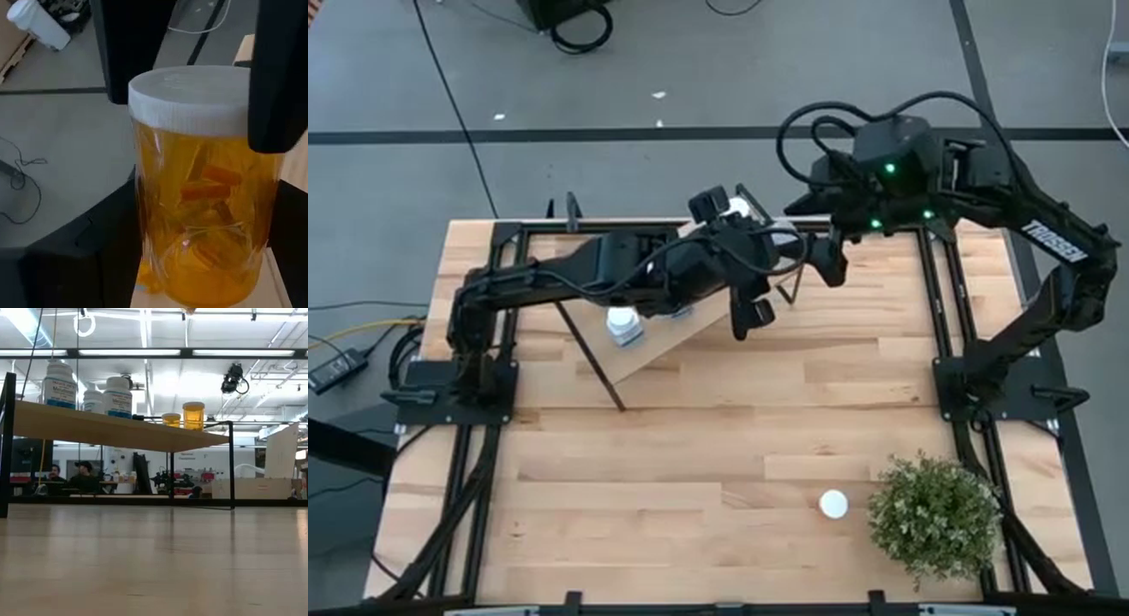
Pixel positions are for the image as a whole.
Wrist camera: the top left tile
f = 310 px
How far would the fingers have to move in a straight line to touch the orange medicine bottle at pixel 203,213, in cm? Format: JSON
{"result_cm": 3.2}
